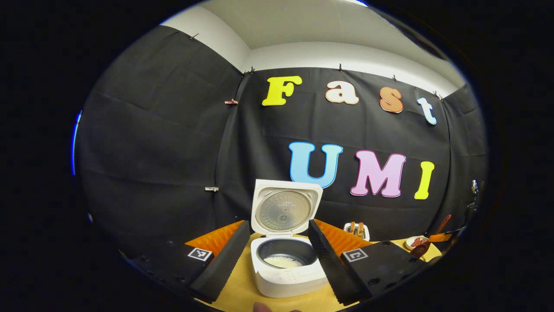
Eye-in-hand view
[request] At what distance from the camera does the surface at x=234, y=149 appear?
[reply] 0.988 meters
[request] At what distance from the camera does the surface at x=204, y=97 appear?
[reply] 0.780 meters
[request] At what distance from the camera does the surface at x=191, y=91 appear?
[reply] 0.674 meters
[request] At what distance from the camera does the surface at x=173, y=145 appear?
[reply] 0.629 meters
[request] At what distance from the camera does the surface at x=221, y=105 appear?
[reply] 0.935 meters
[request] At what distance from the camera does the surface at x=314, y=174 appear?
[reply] 0.803 meters
